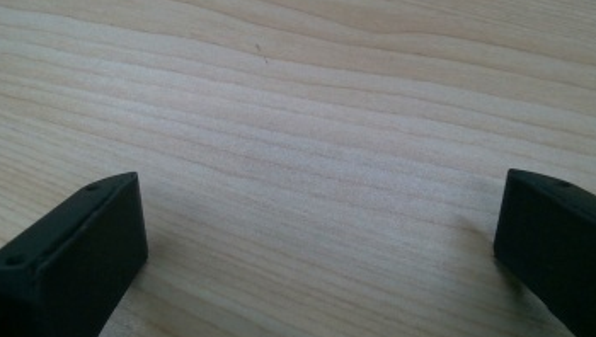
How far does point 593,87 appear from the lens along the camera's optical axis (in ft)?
0.406

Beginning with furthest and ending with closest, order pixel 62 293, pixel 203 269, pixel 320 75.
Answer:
pixel 320 75 > pixel 203 269 > pixel 62 293

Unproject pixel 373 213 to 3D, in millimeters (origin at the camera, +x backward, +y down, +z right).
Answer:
(-103, 12, 21)

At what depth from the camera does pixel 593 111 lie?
0.120 meters

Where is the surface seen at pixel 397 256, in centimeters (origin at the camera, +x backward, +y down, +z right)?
(-9.8, 2.3, 2.6)

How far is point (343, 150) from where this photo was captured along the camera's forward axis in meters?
0.110

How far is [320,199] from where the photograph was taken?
104 mm

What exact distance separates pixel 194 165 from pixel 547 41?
0.129 metres

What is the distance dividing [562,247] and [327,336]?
53 millimetres

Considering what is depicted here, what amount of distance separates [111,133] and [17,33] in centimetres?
6.0

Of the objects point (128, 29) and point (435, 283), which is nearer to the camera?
point (435, 283)

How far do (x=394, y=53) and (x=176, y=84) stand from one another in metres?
0.074

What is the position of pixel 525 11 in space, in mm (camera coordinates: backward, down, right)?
(-138, -59, 85)

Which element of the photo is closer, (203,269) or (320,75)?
(203,269)

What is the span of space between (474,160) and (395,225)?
0.032 metres

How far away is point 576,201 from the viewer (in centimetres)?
7.0

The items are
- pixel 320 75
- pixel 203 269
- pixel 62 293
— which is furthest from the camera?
pixel 320 75

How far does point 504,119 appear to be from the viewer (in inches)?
4.61

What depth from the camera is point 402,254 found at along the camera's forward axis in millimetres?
98

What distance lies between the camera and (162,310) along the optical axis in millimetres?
90

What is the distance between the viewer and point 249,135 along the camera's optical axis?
11.2 cm

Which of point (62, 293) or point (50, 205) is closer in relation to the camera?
point (62, 293)
